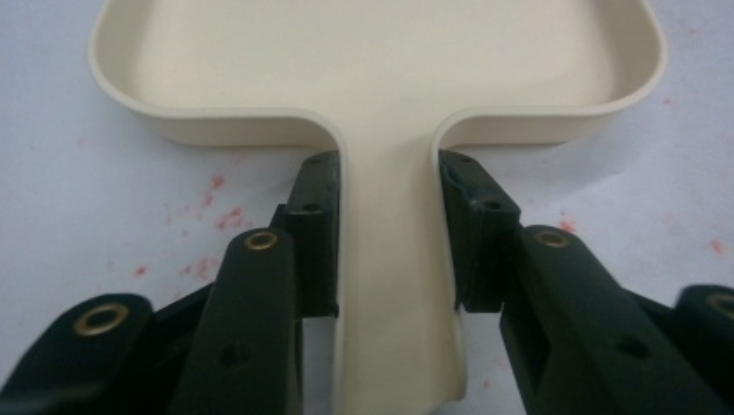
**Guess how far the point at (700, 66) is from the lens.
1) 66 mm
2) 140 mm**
2

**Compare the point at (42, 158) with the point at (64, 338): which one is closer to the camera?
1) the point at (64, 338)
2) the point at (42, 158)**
1

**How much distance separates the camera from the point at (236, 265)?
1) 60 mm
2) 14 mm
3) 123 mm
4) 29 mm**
1

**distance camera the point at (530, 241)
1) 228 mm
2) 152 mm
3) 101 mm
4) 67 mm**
4

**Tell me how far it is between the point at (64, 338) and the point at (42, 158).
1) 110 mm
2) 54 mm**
1

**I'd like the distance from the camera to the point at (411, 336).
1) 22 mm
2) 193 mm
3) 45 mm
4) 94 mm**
4

